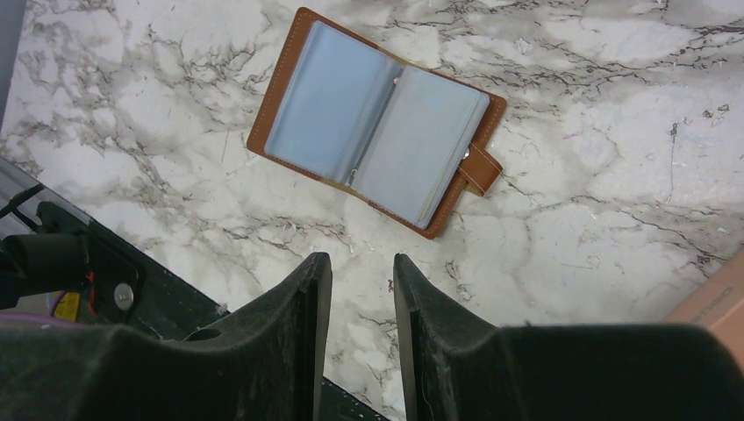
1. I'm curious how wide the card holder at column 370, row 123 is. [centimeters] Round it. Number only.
10
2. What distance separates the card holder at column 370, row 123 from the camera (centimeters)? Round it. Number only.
27
